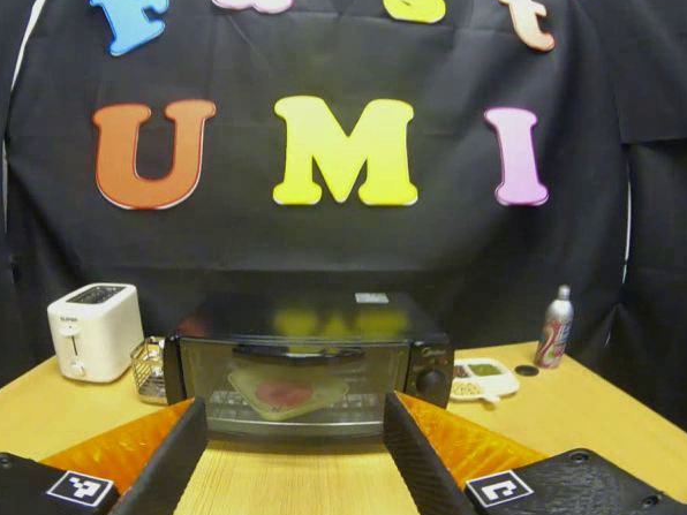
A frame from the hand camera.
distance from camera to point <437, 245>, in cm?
That's 84.0 cm.
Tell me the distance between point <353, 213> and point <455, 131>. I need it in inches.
They're about 14.2 in apart.
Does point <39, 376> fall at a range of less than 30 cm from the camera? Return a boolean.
False
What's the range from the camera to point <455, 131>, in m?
Maybe 0.852 m.
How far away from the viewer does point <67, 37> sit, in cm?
About 60.9 cm.
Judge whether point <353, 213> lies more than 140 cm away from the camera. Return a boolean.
False
